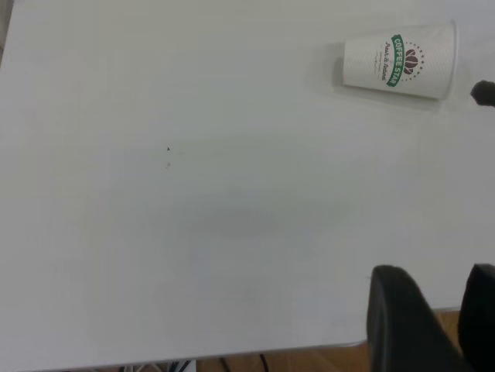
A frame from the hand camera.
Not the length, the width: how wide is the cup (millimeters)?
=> I'd put it at 70mm.
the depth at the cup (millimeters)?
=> About 524mm.
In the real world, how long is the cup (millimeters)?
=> I'd guess 119mm.
